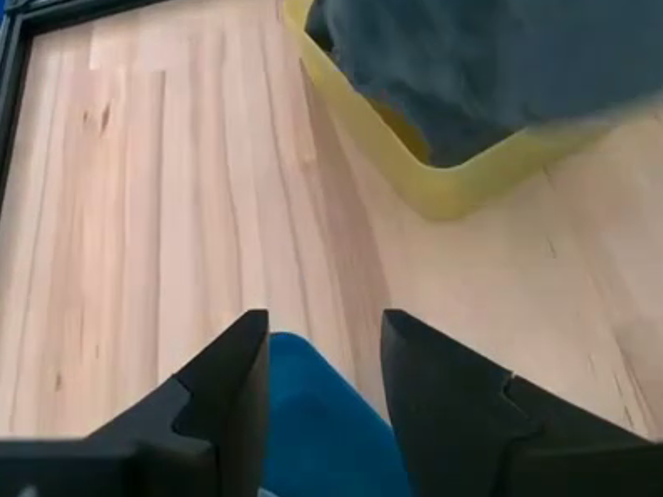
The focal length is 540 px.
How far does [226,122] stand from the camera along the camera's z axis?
1.342 ft

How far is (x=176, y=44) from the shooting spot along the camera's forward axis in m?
0.462

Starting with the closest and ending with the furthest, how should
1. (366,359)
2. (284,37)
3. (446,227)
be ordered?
(366,359)
(446,227)
(284,37)

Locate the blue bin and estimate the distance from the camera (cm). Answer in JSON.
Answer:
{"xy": [308, 397], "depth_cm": 30.0}

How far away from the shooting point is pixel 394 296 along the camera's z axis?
1.066 ft

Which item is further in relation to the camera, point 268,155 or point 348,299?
point 268,155

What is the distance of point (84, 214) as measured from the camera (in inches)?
15.07

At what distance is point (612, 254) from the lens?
32.3cm

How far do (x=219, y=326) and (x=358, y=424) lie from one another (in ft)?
0.345

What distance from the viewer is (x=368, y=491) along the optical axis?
27.6 cm

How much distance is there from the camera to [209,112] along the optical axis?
0.417 meters

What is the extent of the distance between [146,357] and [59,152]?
0.203m

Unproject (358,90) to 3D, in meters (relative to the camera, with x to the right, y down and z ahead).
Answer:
(0.014, -0.090, 0.311)

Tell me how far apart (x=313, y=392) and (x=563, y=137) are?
211 mm

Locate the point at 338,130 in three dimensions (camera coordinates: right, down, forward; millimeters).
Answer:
(4, -85, 391)

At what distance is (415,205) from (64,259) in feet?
0.799

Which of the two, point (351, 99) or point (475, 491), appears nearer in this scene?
point (475, 491)

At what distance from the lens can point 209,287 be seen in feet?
1.120
